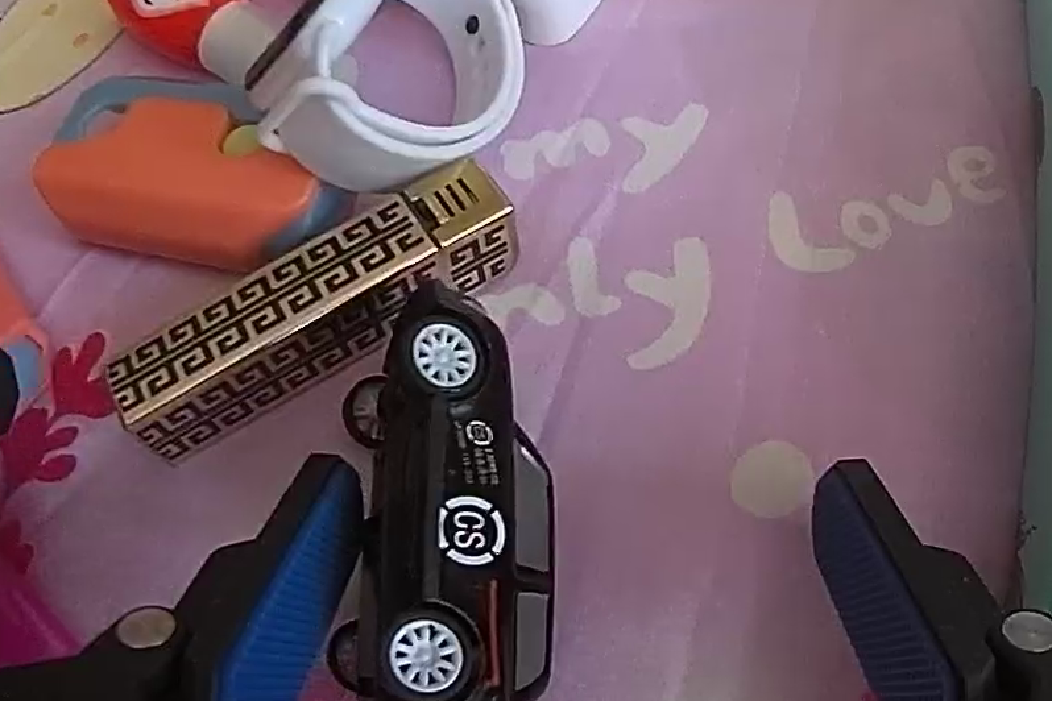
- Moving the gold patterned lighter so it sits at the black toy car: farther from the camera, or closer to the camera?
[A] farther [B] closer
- B
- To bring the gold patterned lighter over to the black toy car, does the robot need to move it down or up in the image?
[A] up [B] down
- B
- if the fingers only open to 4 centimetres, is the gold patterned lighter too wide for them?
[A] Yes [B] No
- B
